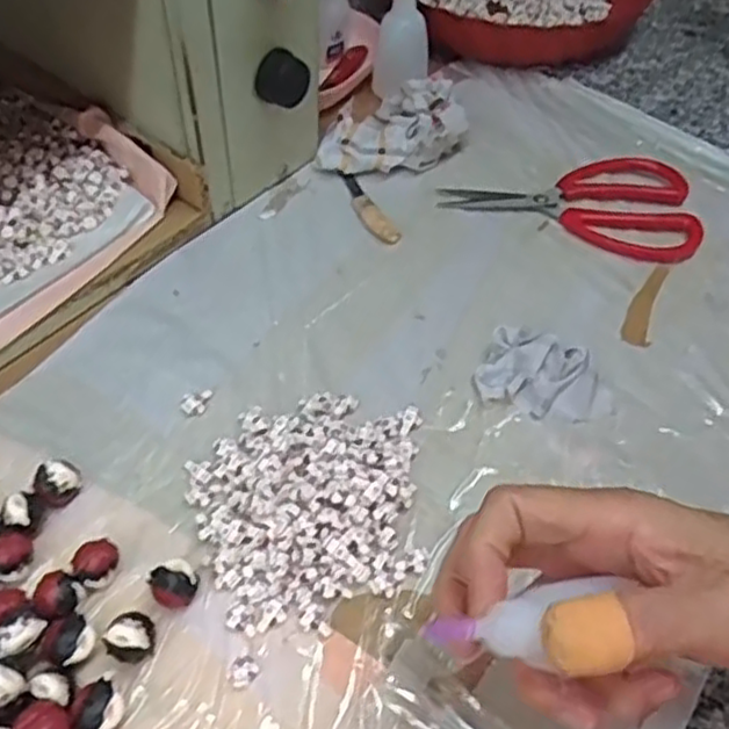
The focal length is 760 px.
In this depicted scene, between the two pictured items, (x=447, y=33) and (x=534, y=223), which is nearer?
(x=534, y=223)

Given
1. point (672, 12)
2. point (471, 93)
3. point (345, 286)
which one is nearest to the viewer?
point (345, 286)

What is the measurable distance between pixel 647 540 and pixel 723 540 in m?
0.023

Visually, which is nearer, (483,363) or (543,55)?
(483,363)

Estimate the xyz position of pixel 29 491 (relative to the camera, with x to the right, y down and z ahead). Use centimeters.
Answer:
(-15.4, 5.8, 35.0)

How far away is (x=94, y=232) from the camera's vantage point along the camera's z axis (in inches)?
17.64

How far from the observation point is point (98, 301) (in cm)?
43.4

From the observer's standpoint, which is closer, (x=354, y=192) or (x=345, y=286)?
(x=345, y=286)

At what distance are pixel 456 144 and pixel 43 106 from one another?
284 mm

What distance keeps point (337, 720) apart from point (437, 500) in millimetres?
110

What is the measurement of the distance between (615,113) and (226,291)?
0.362 metres

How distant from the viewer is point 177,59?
0.405 meters

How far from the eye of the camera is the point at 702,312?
0.455 m

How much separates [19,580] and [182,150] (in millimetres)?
257

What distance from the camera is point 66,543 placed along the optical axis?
34.5cm

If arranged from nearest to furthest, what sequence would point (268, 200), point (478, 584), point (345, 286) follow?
point (478, 584)
point (345, 286)
point (268, 200)

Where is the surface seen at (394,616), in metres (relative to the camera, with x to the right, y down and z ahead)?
(0.013, 0.109, 0.329)

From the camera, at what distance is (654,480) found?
38.0cm

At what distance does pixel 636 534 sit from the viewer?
24.5 cm

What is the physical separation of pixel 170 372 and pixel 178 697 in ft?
0.550

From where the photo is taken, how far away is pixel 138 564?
34.1 centimetres

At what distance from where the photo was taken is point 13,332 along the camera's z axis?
410mm

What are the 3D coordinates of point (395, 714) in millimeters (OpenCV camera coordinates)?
(12, 139, 303)
